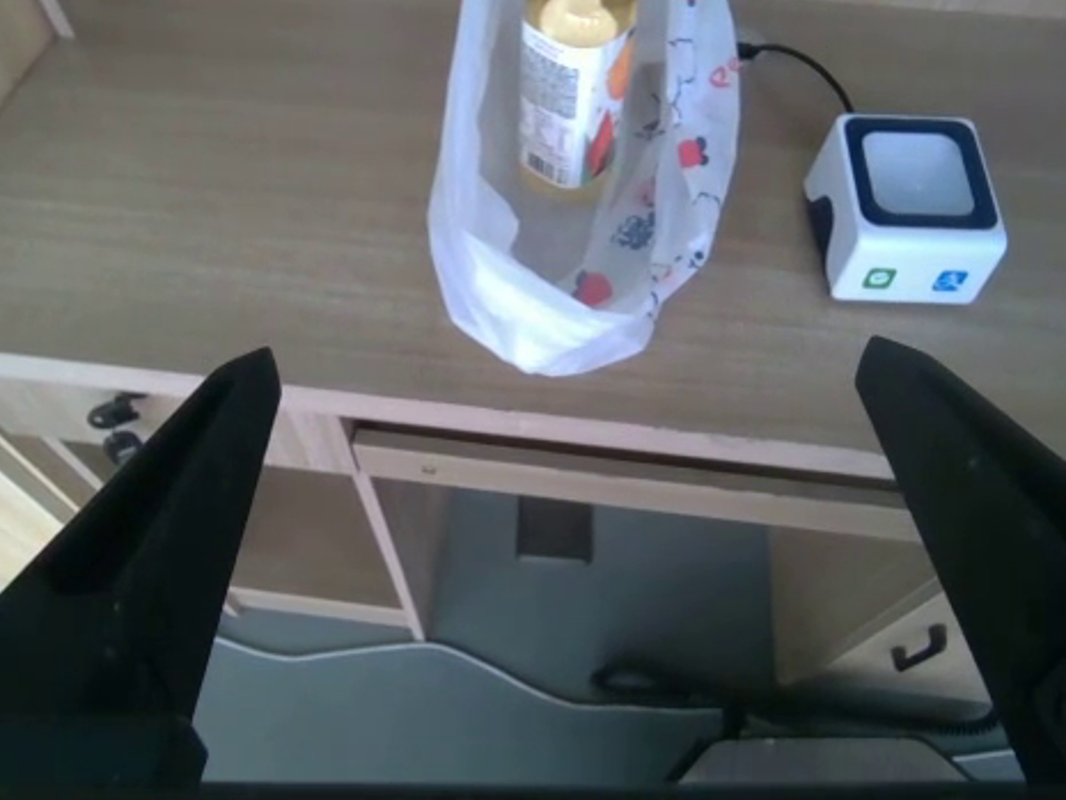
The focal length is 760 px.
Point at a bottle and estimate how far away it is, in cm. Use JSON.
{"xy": [578, 19], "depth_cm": 43.9}
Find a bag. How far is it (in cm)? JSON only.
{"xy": [604, 264], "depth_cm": 50.8}
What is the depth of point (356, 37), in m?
0.663
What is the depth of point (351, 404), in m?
0.465
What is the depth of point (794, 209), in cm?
55.3
